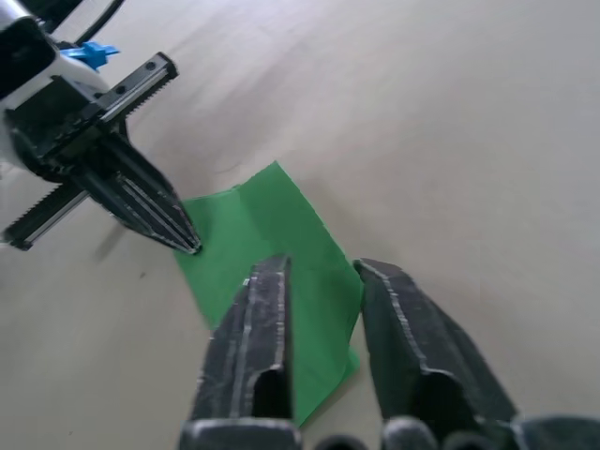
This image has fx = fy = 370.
Along the camera's viewing axis, pixel column 423, row 25 is 18.3 centimetres out.
Along the camera's viewing axis, pixel column 43, row 126 is 16.7 centimetres out.
Along the camera's viewing axis, pixel column 399, row 337 is 6.8 centimetres out.
